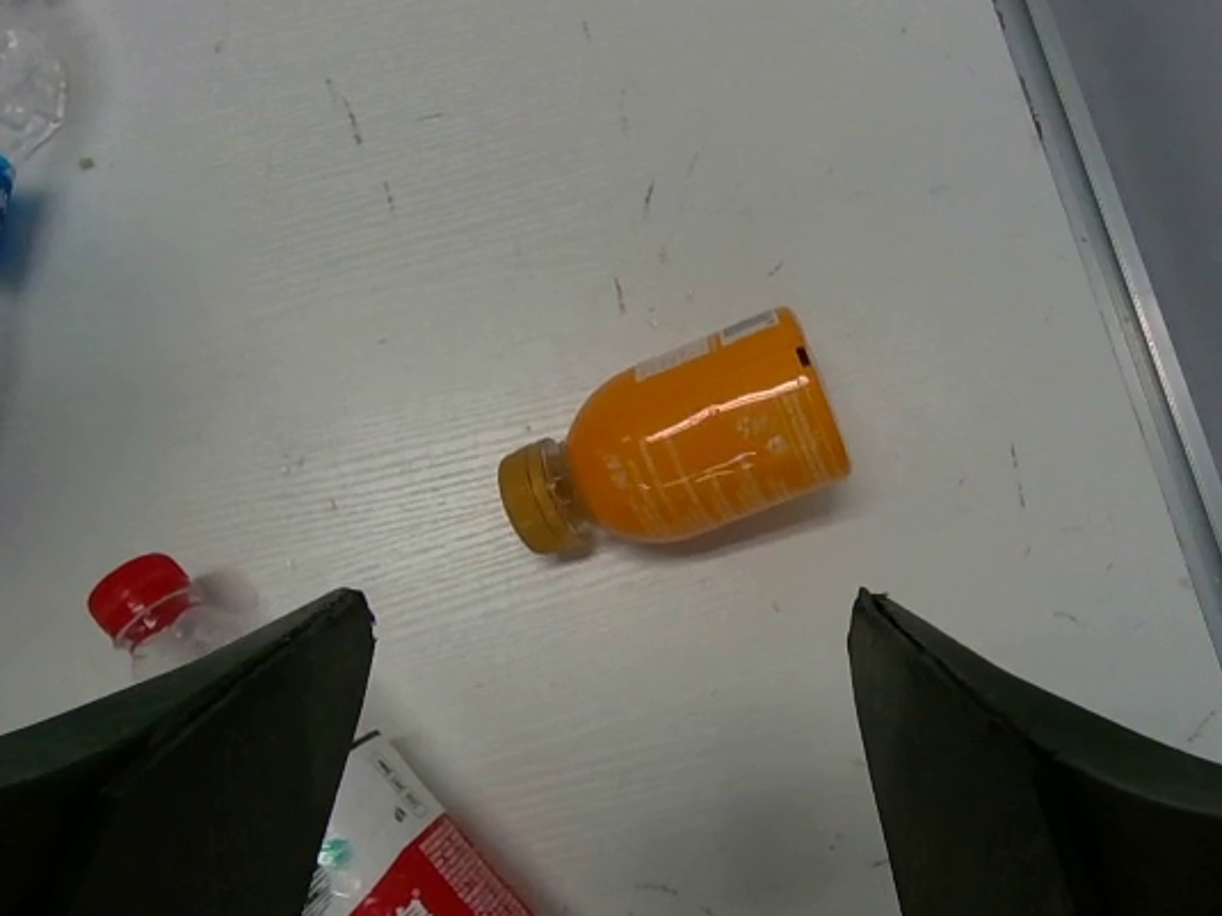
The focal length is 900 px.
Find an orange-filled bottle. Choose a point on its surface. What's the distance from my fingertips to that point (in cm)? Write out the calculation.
Where the fingertips would meet: at (609, 613), depth ≈ 14.9 cm
Orange-filled bottle: at (716, 430), depth ≈ 28.1 cm
Ahead = object depth − fingertip depth = 28.1 − 14.9 = 13.2 cm
Right of the fingertips ≈ 2.8 cm
Down from the fingertips ≈ -4.3 cm
Distance = √(ahead² + right² + down²) = √(13.2² + 2.8² + (-4.3)²) = 14.2 cm
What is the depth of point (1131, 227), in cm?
38.0
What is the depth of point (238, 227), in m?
0.36
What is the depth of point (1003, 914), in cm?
8.9
